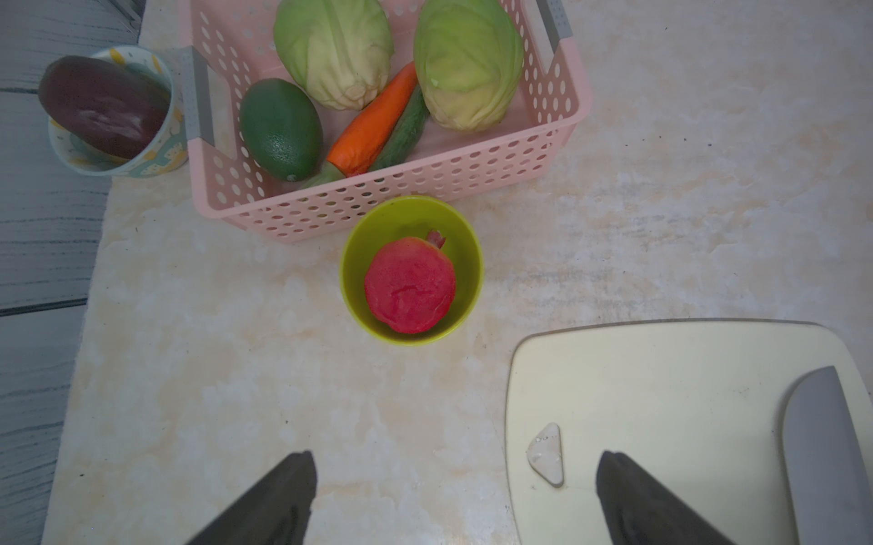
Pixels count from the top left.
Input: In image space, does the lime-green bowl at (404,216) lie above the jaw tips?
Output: Yes.
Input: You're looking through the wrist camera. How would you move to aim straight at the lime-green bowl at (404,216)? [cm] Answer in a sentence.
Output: That's 3.3 centimeters left and 2.0 centimeters up.
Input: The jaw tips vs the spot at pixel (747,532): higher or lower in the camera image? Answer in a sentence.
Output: The jaw tips are higher in the camera image.
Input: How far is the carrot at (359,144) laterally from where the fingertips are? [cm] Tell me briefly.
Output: Best guess: 7.6 centimeters left.
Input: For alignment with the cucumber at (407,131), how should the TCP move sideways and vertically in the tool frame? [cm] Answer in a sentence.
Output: Adjust 3.4 centimeters left and 7.9 centimeters up.
